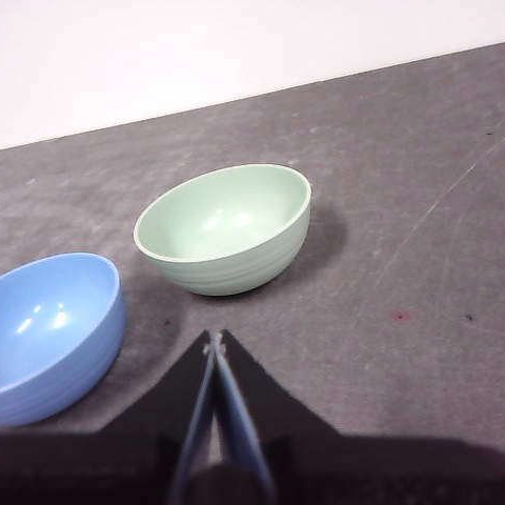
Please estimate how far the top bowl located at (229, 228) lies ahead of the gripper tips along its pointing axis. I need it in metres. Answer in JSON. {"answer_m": 0.276}
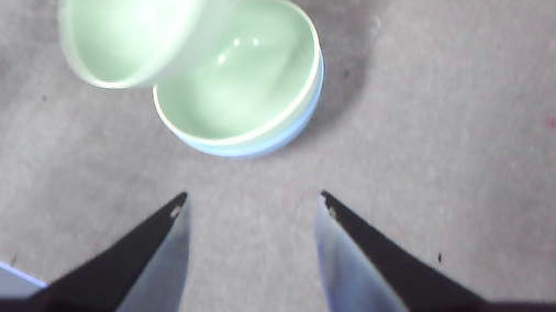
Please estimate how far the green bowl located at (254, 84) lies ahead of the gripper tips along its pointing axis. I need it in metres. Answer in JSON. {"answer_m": 0.305}
